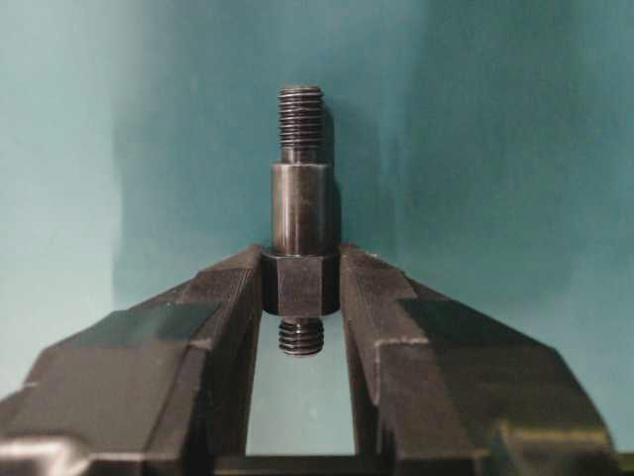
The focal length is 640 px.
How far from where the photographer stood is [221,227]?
148 mm

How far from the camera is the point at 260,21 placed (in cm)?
13.6

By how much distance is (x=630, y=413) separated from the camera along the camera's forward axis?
16.6 centimetres

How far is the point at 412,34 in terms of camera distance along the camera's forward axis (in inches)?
5.44

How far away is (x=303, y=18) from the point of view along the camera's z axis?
136 mm

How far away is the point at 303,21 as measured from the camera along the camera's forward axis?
136 mm

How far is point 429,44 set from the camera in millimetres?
139
